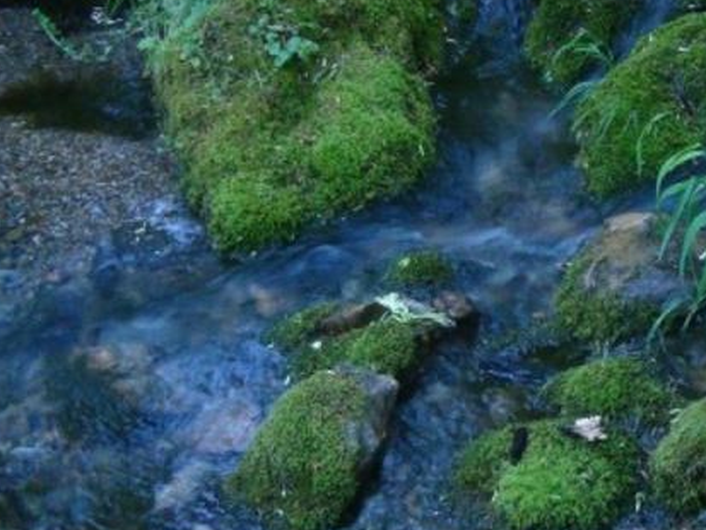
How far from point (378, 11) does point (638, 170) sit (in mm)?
1621

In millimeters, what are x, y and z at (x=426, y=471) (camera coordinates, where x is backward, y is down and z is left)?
(-4686, 698, -249)

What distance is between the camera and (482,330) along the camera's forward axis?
17.3ft

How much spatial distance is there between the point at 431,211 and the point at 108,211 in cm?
145

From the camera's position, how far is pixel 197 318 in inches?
220

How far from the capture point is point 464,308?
5.30m

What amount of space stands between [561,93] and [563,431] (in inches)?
96.7

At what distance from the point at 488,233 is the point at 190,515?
6.18 feet

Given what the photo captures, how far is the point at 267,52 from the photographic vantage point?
6449mm

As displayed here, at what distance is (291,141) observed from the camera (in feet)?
20.2

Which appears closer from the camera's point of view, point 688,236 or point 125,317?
point 688,236

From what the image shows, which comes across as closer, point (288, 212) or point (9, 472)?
point (9, 472)

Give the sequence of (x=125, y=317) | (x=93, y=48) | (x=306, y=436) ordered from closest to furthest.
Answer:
(x=306, y=436) < (x=125, y=317) < (x=93, y=48)

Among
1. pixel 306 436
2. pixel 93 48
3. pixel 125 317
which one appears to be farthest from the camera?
pixel 93 48

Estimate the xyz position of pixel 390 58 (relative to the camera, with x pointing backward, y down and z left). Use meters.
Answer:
(-6.52, -0.97, -0.18)

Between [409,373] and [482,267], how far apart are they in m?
0.79

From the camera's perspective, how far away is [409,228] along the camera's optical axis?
592 cm

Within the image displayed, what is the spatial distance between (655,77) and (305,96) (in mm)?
1592

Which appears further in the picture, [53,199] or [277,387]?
[53,199]

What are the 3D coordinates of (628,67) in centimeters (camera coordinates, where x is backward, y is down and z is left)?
(-614, -89, -123)

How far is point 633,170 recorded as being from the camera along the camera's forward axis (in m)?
5.84

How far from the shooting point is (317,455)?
181 inches

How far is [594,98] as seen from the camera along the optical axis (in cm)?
614
